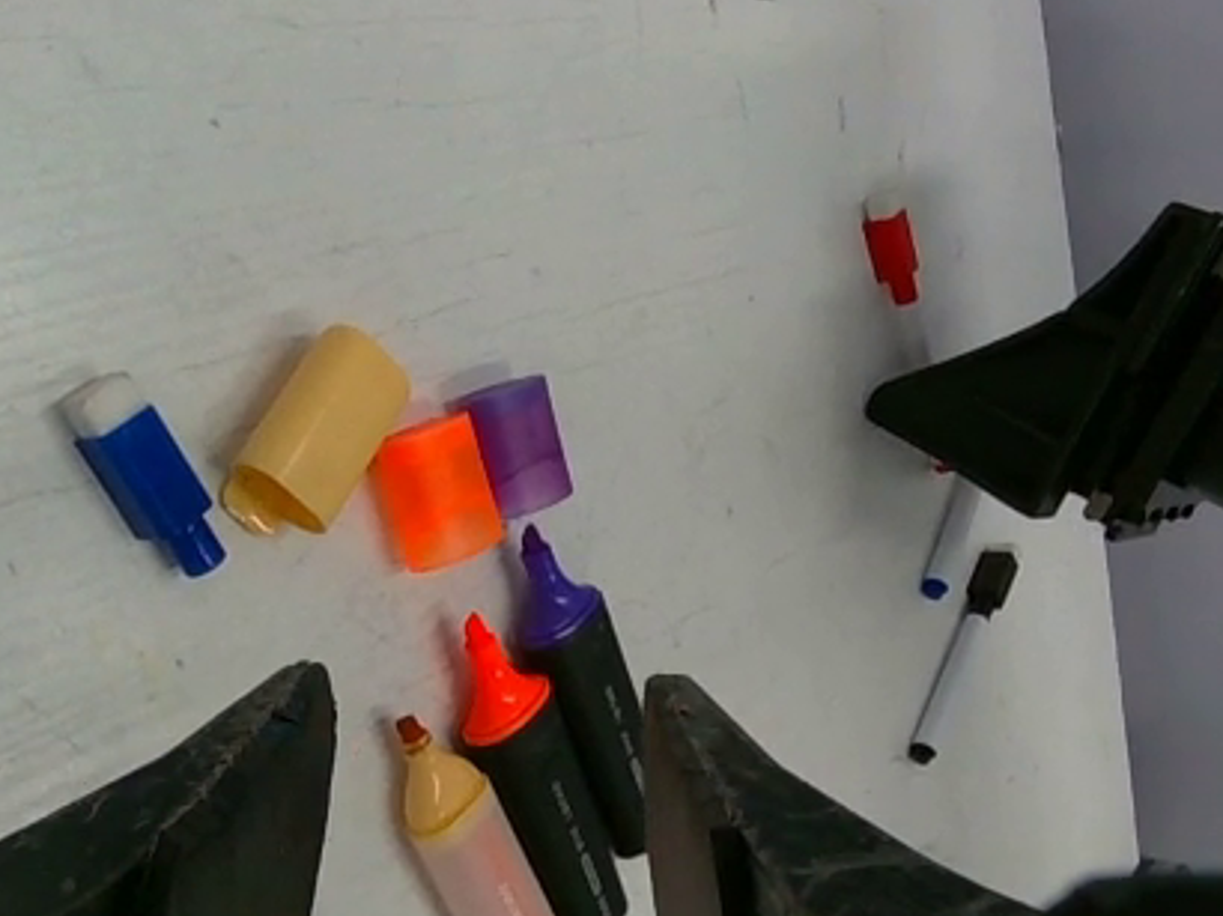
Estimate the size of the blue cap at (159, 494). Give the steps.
Physical size ~ 4.1 cm
Edges: (88, 385), (208, 570)
Size in pixels = sqrt((208 - 88)**2 + (570 - 385)**2) = 221 px
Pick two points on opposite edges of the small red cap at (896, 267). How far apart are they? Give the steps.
Physical size ~ 3.3 cm
Edges: (884, 218), (906, 305)
Size in pixels = sqrt((906 - 884)**2 + (305 - 218)**2) = 90 px
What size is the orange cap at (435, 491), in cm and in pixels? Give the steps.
Physical size ~ 3.1 cm
Edges: (416, 428), (456, 560)
Size in pixels = sqrt((456 - 416)**2 + (560 - 428)**2) = 138 px
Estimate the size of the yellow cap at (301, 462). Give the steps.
Physical size ~ 4.6 cm
Edges: (255, 533), (377, 346)
Size in pixels = sqrt((377 - 255)**2 + (533 - 346)**2) = 223 px
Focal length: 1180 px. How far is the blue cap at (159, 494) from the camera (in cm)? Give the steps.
Depth = focal length * physical size / size in pixels = 1180 * 4.1 / 221 = 21.9 cm
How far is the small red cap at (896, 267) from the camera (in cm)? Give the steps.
Depth = focal length * physical size / size in pixels = 1180 * 3.3 / 90 = 43.3 cm
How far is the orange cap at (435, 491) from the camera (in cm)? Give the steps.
Depth = focal length * physical size / size in pixels = 1180 * 3.1 / 138 = 26.5 cm
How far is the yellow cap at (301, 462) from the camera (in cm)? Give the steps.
Depth = focal length * physical size / size in pixels = 1180 * 4.6 / 223 = 24.3 cm
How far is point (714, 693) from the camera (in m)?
0.363
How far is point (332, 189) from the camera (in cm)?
25.6
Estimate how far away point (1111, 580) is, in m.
0.655
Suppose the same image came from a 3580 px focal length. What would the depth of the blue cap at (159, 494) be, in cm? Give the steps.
Depth = focal length * physical size / size in pixels = 3580 * 4.1 / 221 = 66.4 cm
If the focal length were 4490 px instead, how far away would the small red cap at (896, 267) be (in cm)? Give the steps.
Depth = focal length * physical size / size in pixels = 4490 * 3.3 / 90 = 164.6 cm
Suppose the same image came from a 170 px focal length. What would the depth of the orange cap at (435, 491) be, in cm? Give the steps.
Depth = focal length * physical size / size in pixels = 170 * 3.1 / 138 = 3.8 cm
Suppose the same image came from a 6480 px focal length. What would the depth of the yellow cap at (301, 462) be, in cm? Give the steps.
Depth = focal length * physical size / size in pixels = 6480 * 4.6 / 223 = 133.7 cm
